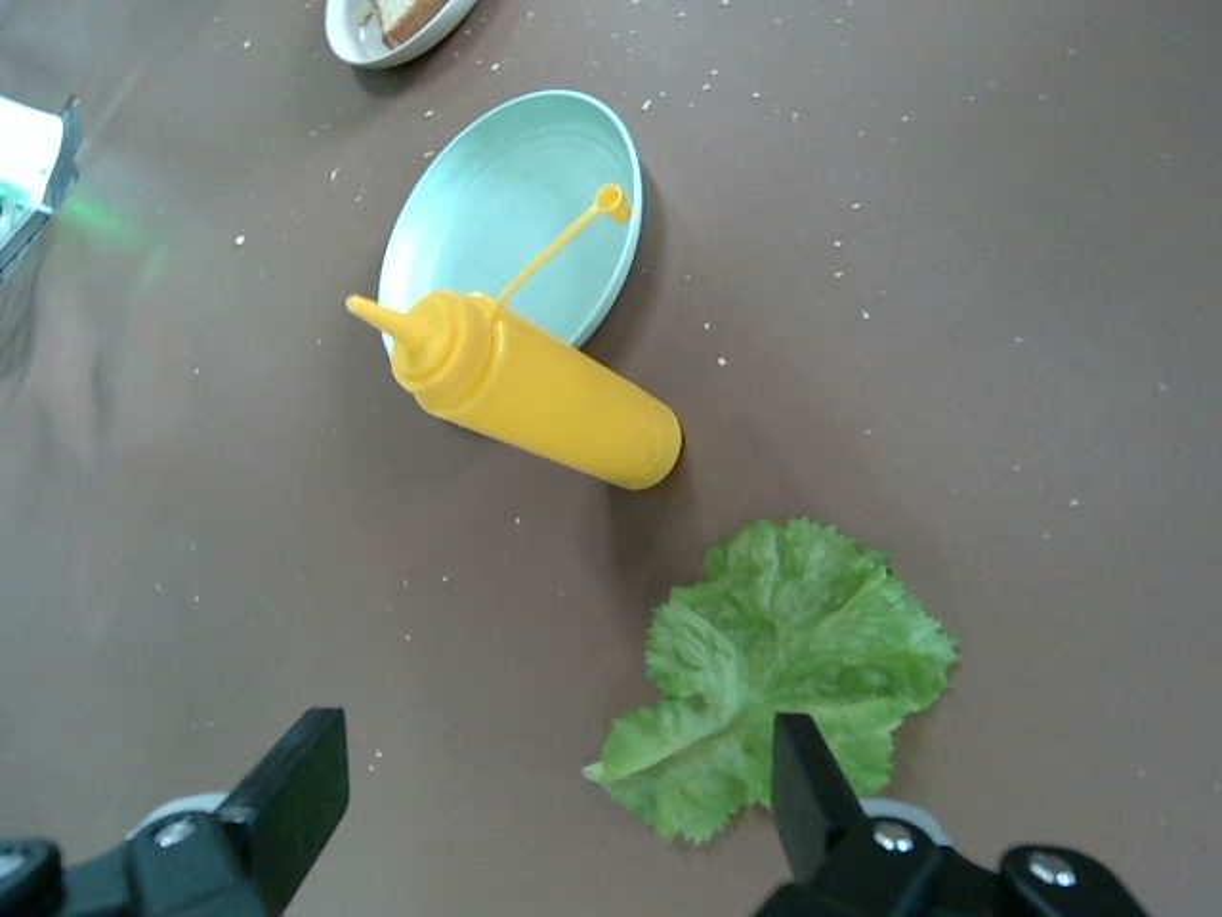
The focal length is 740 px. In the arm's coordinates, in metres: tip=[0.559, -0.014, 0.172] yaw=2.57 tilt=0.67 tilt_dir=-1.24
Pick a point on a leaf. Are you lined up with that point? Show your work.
Leaf: pixel (783, 679)
Spot straight below the gripper: (808, 700)
Error right in the picture ≈ -0.007 m
Error up in the picture ≈ 0.009 m
Picture right, in the arm's axes = (cos(yaw), sin(yaw)) = (cos(2.57), sin(2.57)) = (-0.841, 0.541)
Picture up, in the arm's axes = (-sin(yaw), cos(yaw)) = (-0.541, -0.841)
Move = error right × picture right + error up × picture up = -0.007 × (-0.841, 0.541) + 0.009 × (-0.541, -0.841) = (0.001, -0.011) m
Goal = tip + move = (0.559, -0.014) + (0.001, -0.011) = (0.560, -0.025) m
Length of the move = √(0.001² + (-0.011)²) = 0.011 m
Lined up (within 0.02 m)? 0.011 < 0.02, so yes
